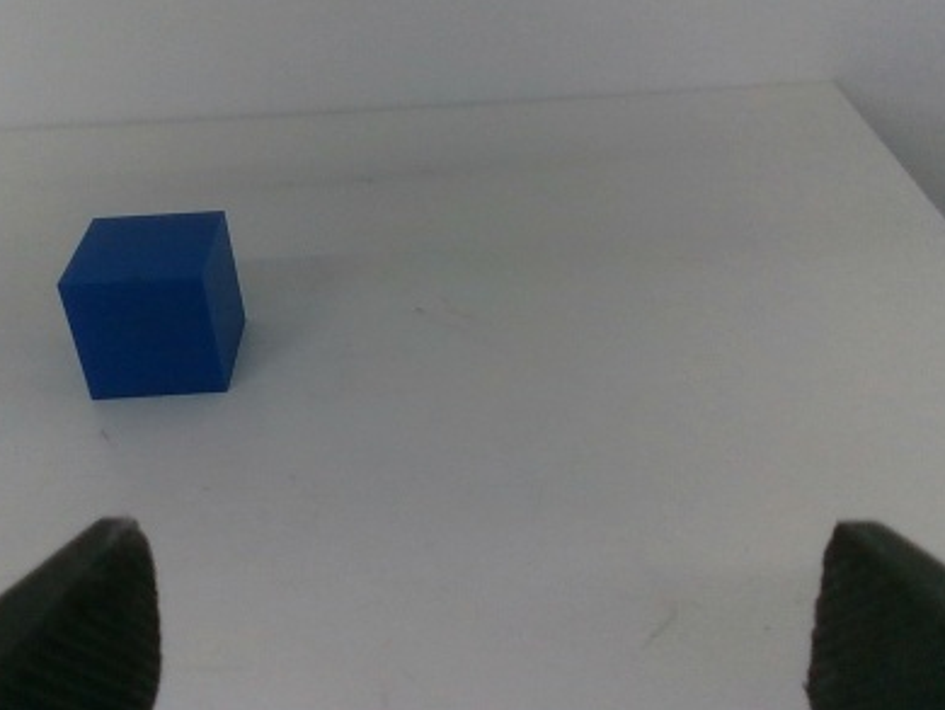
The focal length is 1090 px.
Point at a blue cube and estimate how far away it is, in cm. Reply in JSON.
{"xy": [149, 284], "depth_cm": 38.4}
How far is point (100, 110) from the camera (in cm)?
65.8
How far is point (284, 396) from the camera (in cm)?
40.4
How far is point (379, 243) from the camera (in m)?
0.50
